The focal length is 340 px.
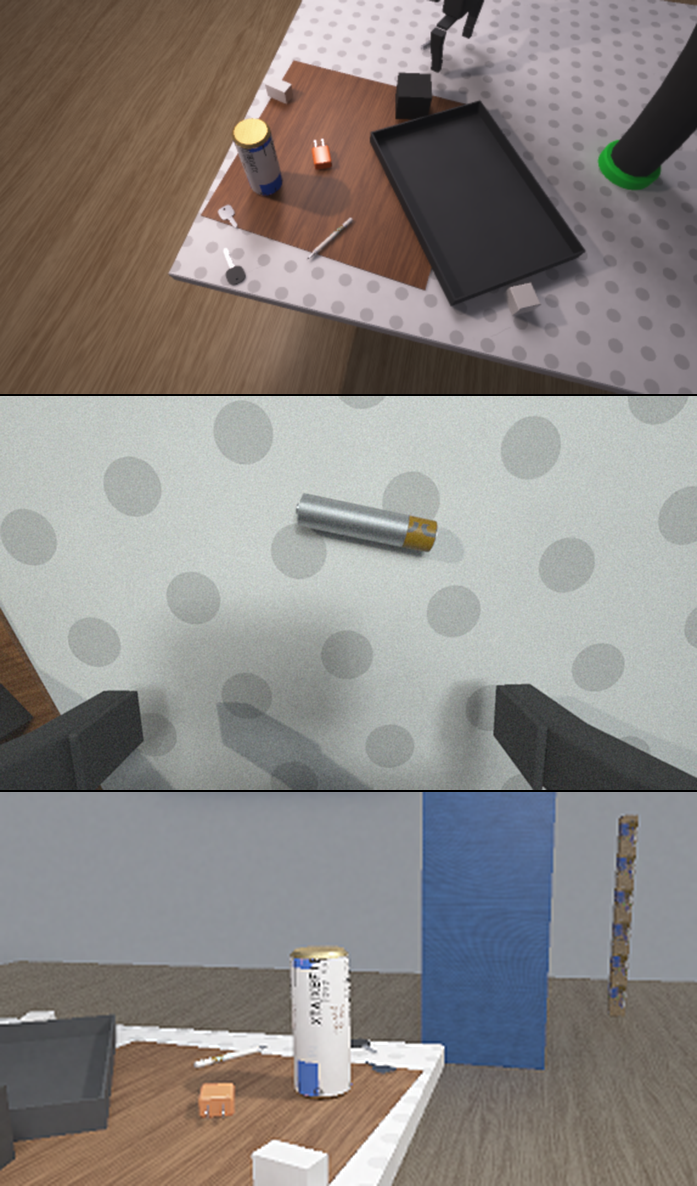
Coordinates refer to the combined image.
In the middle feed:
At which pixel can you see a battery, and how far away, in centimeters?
(366, 522), 10.5 centimeters

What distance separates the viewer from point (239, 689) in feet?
0.421

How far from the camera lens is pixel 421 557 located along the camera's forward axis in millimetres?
117

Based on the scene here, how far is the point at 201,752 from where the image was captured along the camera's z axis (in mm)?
134

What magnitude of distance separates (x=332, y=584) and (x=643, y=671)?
0.120 metres

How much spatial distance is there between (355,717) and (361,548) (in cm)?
6.5

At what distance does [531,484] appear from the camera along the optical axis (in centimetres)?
11.2

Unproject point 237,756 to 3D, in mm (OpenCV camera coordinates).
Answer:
(-44, 65, 134)

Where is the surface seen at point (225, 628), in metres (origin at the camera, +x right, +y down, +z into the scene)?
(-0.045, 0.013, 0.123)

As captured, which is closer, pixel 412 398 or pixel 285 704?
pixel 412 398

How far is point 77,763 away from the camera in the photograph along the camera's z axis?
81 mm

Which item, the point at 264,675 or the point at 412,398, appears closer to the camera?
the point at 412,398

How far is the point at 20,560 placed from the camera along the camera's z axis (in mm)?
119

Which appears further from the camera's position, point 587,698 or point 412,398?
point 587,698

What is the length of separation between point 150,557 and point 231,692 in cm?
5.7

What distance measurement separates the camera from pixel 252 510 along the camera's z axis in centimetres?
11.5

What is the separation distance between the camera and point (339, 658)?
0.125 m

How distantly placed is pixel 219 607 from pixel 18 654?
76mm
